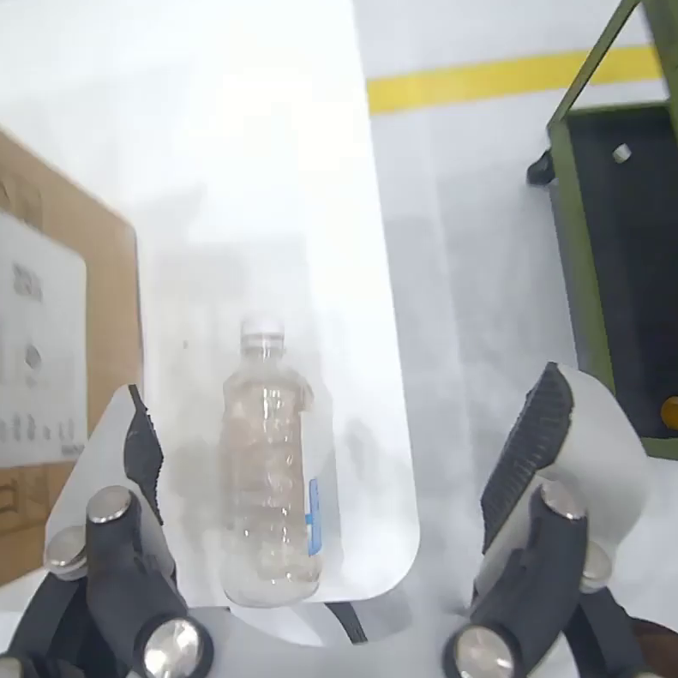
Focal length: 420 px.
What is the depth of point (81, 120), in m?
0.349
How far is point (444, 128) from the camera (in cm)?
93.5
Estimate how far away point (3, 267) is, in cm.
19.8
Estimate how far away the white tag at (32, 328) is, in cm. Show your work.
Actual size ≈ 12.6 cm
Endpoints: (30, 465), (35, 230)
Size in pixels = √((35 - 30)² + (465 - 230)²) = 235 px
Distance from the camera = focal length × actual size / size in pixels = 420 × 12.6 / 235 = 22.5 cm
